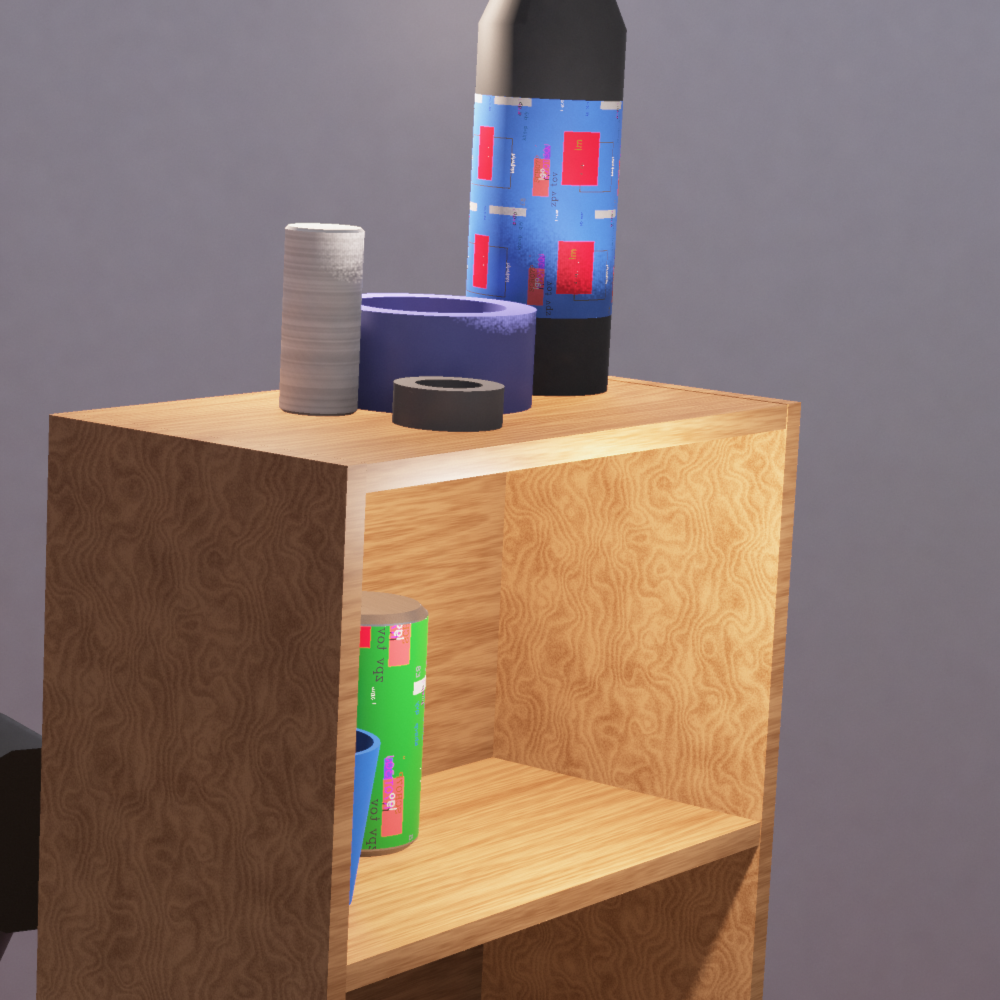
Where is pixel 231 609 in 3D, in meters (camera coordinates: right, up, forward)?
(-0.117, -0.048, 1.274)

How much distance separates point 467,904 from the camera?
1.366 m

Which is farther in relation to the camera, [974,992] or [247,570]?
[974,992]

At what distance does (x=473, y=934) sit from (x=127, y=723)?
187 millimetres

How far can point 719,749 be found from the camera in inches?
60.82

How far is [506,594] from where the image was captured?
5.323 ft

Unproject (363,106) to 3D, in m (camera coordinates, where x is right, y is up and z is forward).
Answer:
(-0.206, 0.593, 4.386)

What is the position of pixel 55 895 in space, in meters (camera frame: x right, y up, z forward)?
(-0.208, -0.185, 1.362)

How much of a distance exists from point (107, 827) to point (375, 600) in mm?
192

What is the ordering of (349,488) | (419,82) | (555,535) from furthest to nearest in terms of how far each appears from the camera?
(419,82) > (555,535) > (349,488)

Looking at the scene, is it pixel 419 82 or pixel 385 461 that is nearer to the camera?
pixel 385 461

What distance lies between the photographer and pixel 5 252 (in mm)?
4423

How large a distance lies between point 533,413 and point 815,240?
305.4cm

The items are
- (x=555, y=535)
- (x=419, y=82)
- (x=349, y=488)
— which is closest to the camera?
(x=349, y=488)

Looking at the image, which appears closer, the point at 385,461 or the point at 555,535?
the point at 385,461

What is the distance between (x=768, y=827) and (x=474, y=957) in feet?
0.695

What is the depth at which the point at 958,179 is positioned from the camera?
14.439ft

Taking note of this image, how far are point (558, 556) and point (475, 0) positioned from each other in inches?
113.02

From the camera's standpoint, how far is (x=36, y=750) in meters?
1.548

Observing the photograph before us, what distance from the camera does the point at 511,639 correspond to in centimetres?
162.4

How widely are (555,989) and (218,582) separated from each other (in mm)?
452

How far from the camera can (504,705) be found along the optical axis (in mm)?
1631

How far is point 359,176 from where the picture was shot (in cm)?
440.3
